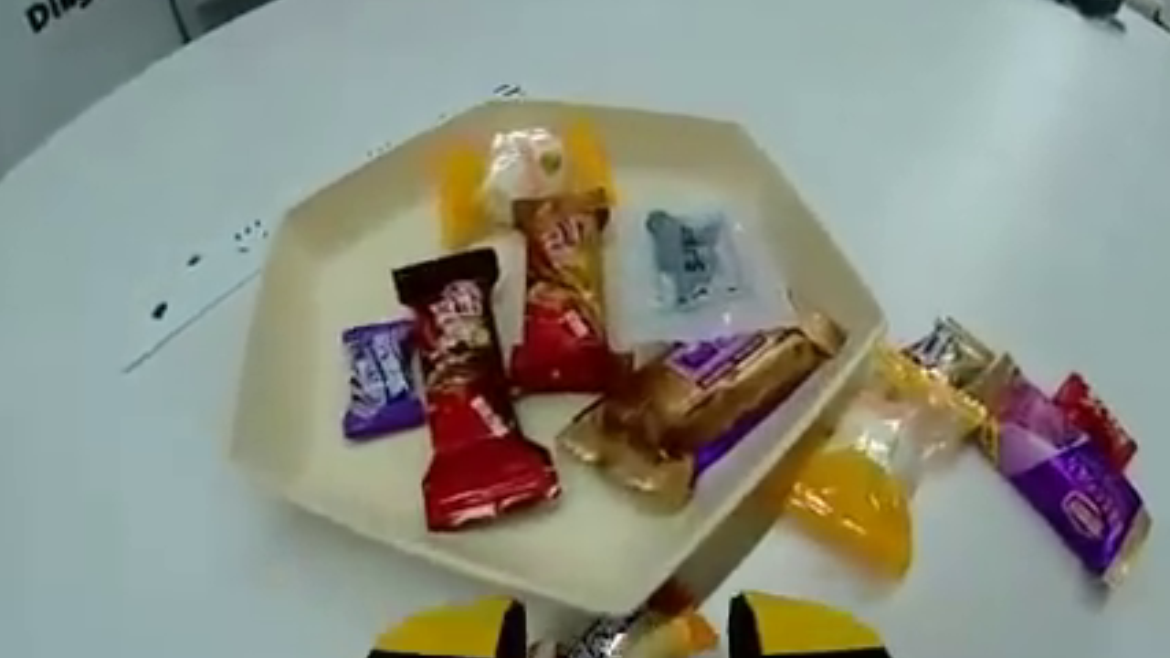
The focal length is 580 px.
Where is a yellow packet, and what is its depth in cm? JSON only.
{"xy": [521, 163], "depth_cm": 21.8}
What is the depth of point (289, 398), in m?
0.17
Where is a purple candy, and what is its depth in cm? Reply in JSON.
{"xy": [382, 349], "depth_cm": 17.8}
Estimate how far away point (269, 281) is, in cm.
18.1
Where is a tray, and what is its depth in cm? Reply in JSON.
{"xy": [590, 552], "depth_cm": 14.7}
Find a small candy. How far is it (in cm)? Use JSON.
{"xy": [486, 472], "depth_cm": 15.0}
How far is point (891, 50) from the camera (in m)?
0.37
